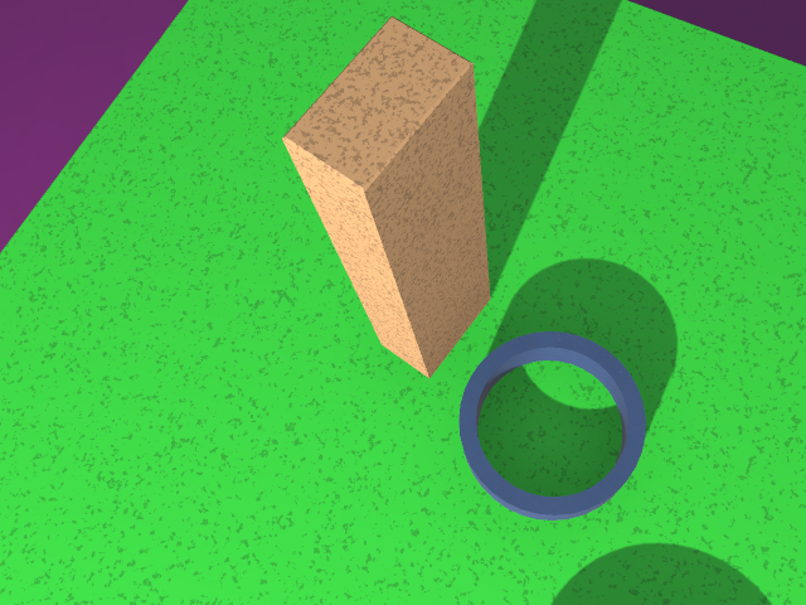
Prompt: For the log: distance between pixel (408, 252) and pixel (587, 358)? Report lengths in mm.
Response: 153

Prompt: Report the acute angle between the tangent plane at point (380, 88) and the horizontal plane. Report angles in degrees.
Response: 0

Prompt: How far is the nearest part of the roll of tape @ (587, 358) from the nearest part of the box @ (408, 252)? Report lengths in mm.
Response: 22

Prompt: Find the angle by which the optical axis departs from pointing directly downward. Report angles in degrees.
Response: 21

